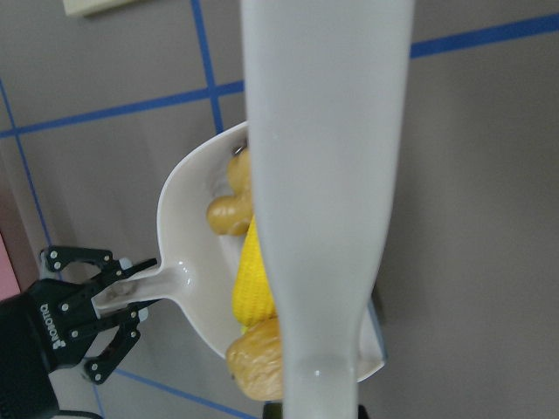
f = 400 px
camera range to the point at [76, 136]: 53 cm.
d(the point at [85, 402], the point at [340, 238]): 84 cm.
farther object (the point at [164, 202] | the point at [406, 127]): The point at [164, 202].
